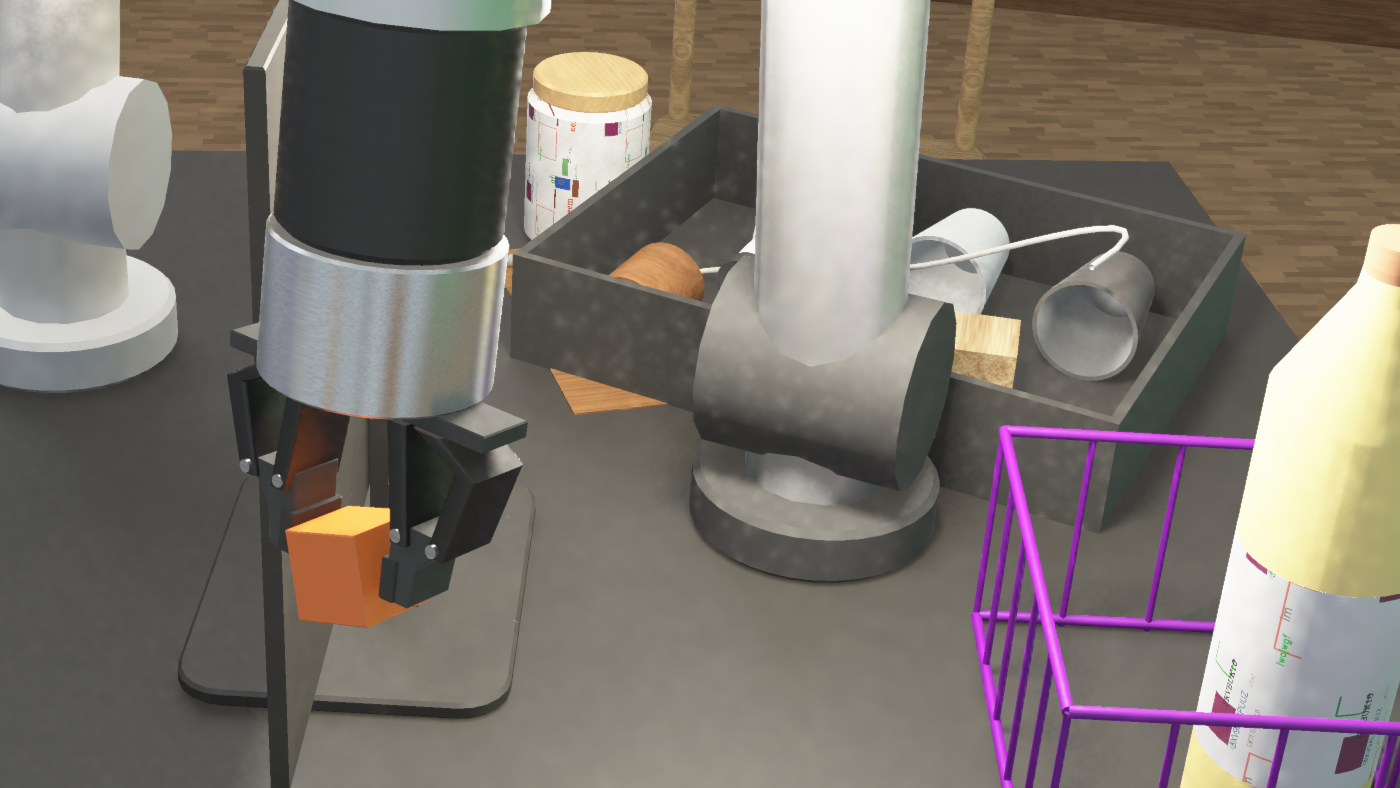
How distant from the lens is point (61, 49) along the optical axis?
1320mm

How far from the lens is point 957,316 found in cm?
143.5

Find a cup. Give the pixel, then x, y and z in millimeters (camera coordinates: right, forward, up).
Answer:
(1094, 318), at (268, 1528, 51)

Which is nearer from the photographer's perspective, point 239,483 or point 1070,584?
point 1070,584

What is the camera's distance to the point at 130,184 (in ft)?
4.459

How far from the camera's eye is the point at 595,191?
1.562m

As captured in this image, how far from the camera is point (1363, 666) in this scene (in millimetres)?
1023

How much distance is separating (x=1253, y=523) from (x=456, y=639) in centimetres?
41.5

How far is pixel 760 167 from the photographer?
1181 mm

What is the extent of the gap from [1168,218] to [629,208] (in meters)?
0.370

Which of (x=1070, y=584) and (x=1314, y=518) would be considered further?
(x=1070, y=584)

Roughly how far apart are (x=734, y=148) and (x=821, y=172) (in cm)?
53.0

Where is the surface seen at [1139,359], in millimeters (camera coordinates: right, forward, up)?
(296, 1511, 23)

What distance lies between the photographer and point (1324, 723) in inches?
38.23

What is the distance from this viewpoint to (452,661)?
1158 millimetres

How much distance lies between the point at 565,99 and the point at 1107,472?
0.471 meters

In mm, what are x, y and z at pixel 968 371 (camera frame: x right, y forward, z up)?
(168, 1402, 14)
